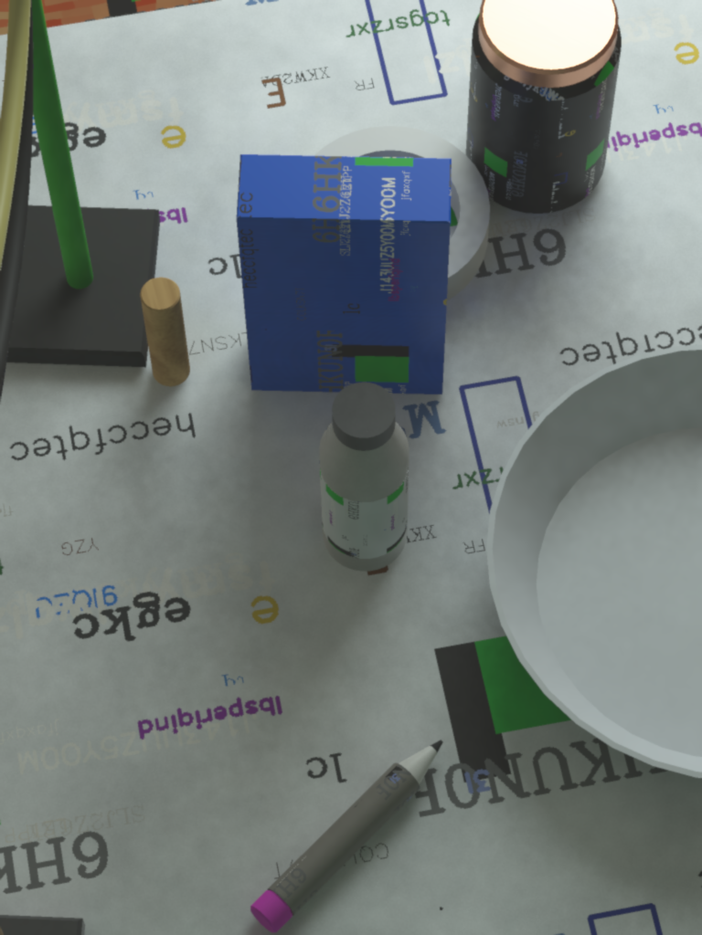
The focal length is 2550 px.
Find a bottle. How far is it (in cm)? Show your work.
Position in the image: (364, 479)
Endpoints: (320, 477), (408, 477)
Size in the image = 408 − 320 = 88 px
True size ≈ 4.3 cm
Depth = focal length × true size ÷ size in the image = 2550 × 4.3 ÷ 88 = 124.6 cm
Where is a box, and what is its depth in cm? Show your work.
Position in the image: (345, 270)
Endpoints: (241, 272), (447, 276)
Size in the image = √((447 − 241)² + (276 − 272)²) = 206 px
True size ≈ 10.1 cm
Depth = focal length × true size ÷ size in the image = 2550 × 10.1 ÷ 206 = 125.0 cm
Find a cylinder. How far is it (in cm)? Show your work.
Position in the image: (165, 330)
Endpoints: (146, 334), (184, 329)
Size in the image = √((184 − 146)² + (334 − 329)²) = 38 px
True size ≈ 1.9 cm
Depth = focal length × true size ÷ size in the image = 2550 × 1.9 ÷ 38 = 127.5 cm
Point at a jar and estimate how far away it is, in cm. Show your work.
Position in the image: (542, 99)
Endpoints: (469, 101), (612, 109)
Size in the image = √((612 − 469)² + (109 − 101)²) = 143 px
True size ≈ 7.6 cm
Depth = focal length × true size ÷ size in the image = 2550 × 7.6 ÷ 143 = 135.5 cm
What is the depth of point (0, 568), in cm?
131.3
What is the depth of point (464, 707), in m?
1.28
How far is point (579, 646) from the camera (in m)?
1.29
